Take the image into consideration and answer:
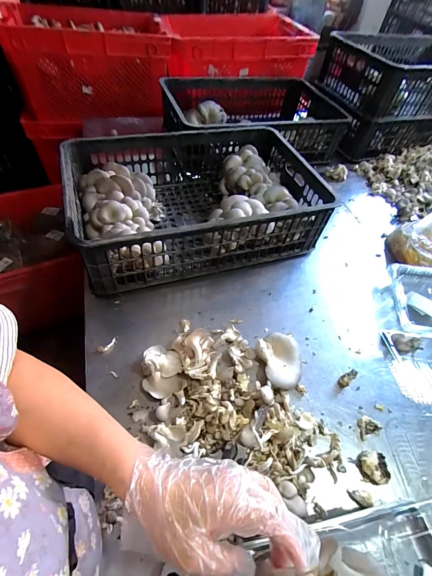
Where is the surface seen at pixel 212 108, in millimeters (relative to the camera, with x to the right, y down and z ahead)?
(-11, -633, 1023)

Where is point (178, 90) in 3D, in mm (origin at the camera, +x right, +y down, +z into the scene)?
(-145, -761, 1121)

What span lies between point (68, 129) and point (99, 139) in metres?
0.73

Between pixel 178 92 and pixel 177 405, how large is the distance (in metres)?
1.15

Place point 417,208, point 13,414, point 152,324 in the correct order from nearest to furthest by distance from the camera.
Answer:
point 13,414 < point 152,324 < point 417,208

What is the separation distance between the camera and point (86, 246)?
0.53 meters

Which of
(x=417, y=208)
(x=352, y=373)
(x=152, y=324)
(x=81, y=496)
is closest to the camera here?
(x=81, y=496)

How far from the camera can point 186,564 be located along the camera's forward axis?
0.742 ft

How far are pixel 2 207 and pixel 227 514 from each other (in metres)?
1.32

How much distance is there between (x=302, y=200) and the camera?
77.1cm

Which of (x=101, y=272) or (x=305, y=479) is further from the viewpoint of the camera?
(x=101, y=272)

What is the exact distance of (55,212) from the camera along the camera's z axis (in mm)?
1183

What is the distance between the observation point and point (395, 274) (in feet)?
2.34

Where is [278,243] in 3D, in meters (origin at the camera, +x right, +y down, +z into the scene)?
(0.156, -0.111, 0.720)

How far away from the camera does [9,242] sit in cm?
112.8

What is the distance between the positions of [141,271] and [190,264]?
0.388 ft

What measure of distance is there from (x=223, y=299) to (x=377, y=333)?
354 mm

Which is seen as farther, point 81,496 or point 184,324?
point 184,324

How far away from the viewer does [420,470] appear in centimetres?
48.0

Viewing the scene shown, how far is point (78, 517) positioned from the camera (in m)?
0.33

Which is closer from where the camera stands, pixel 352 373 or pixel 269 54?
pixel 352 373

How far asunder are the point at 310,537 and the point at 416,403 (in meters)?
0.42

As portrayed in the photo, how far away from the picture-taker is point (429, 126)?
1.04 m
